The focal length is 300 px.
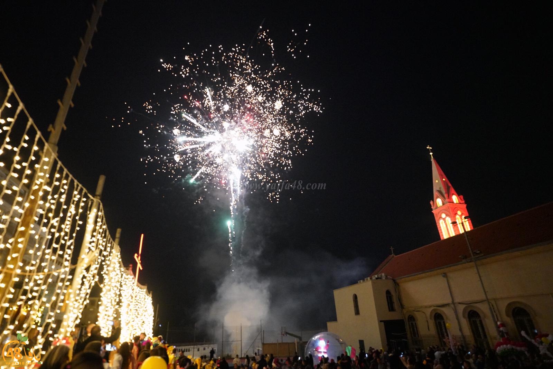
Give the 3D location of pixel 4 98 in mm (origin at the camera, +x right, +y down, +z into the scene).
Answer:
(-3882, -1226, 4234)

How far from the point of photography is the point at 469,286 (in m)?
19.8

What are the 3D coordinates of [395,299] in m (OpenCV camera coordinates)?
(10.12, 9.77, 25.14)

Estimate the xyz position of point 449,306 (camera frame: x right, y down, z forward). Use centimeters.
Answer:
(1206, 852, 2067)

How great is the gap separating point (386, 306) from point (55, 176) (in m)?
25.4

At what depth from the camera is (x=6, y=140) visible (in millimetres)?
4051

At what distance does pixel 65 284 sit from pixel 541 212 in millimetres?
25697

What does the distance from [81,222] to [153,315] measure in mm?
23026

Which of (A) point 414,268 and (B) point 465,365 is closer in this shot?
(B) point 465,365

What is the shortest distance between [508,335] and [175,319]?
126ft

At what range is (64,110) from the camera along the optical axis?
14.8 ft

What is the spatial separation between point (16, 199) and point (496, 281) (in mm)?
23004

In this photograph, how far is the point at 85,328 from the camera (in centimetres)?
1156

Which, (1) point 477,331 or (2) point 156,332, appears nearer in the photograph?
(1) point 477,331

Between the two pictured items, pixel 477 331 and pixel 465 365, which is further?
pixel 477 331

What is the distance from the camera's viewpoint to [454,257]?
75.0ft

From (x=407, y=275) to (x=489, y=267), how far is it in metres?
7.02

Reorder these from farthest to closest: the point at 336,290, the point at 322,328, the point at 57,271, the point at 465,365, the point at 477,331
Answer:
the point at 322,328 → the point at 336,290 → the point at 477,331 → the point at 465,365 → the point at 57,271

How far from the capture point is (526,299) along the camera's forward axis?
16.5 m

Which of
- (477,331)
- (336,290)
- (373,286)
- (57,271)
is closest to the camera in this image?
(57,271)

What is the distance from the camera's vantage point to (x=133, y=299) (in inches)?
535

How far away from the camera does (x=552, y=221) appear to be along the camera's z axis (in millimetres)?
18172

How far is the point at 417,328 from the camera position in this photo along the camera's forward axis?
22891mm
